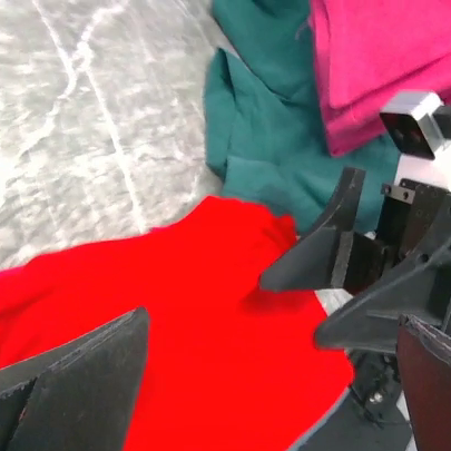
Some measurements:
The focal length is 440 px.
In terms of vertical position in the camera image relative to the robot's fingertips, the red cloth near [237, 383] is further down.
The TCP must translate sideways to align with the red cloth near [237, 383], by 3.6 centimetres left.
